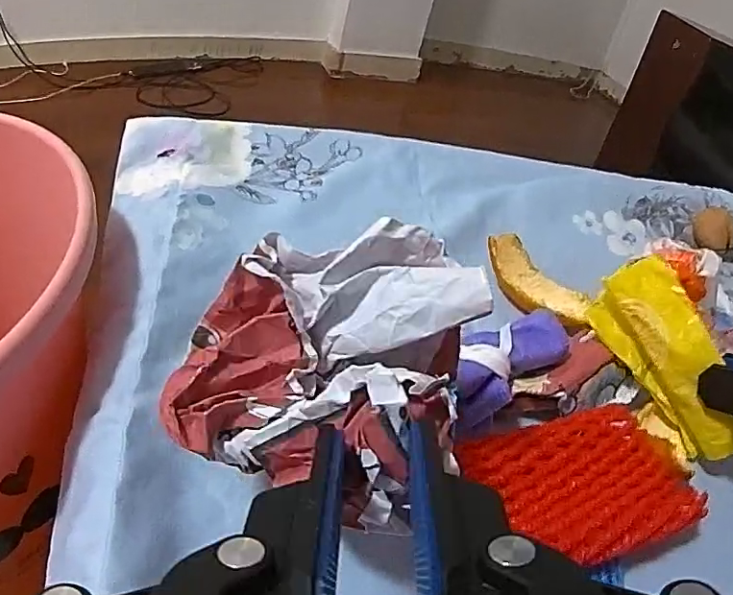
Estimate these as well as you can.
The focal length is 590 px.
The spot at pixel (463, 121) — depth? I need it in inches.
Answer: 67.4
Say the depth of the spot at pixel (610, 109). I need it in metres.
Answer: 2.204
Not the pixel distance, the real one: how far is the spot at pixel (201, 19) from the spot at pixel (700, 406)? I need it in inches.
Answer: 67.3
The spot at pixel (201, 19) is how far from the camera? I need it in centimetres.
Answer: 155.3
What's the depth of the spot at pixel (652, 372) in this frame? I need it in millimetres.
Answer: 229
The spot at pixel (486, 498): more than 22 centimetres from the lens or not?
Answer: No.
